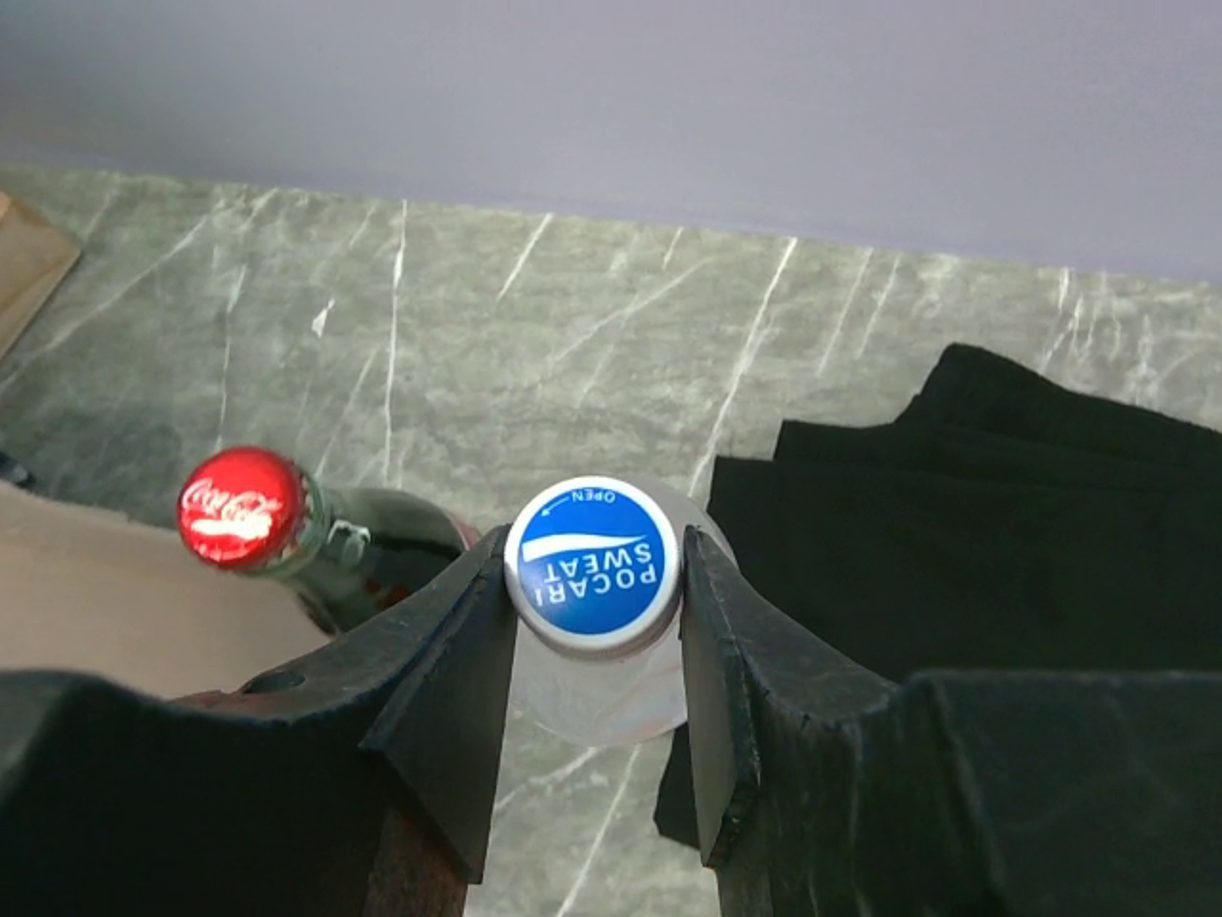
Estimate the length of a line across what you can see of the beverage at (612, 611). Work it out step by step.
Actual size ≈ 2.9 cm
Endpoints: (507, 582), (677, 629)
Size in pixels = √((677 − 507)² + (629 − 582)²) = 176 px
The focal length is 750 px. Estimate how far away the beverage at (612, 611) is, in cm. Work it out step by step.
Distance = focal length × actual size ÷ size in pixels = 750 × 2.9 ÷ 176 = 12.4 cm
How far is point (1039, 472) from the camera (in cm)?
36.6
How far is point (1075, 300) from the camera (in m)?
0.437
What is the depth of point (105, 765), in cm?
3.8
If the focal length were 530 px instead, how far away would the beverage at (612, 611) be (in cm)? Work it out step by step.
Distance = focal length × actual size ÷ size in pixels = 530 × 2.9 ÷ 176 = 8.7 cm
